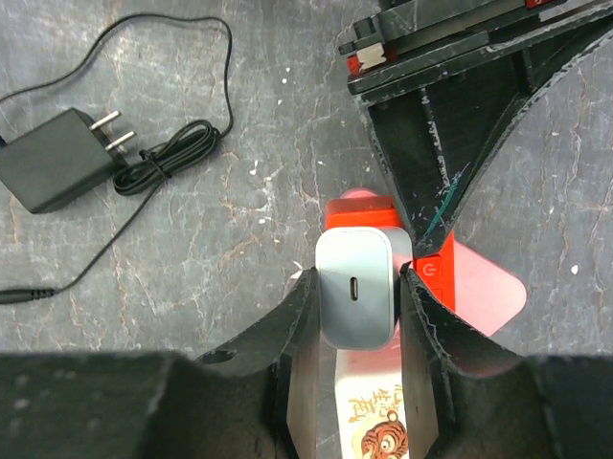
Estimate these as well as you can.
To center on the plug at <60, 158>, the arm must translate left.
The remaining forward travel before the fingers are even with the plug at <60, 158> is 0.078 m.
